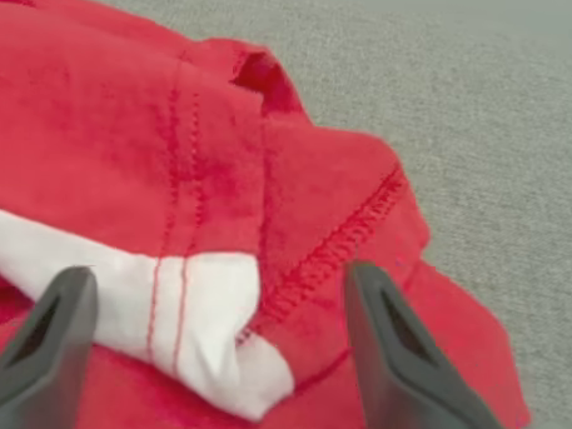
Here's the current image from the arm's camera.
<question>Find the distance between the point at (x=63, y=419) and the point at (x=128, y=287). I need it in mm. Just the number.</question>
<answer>24</answer>
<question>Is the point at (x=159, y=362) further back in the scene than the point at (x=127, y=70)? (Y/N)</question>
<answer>N</answer>
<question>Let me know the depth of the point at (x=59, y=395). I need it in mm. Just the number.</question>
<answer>80</answer>
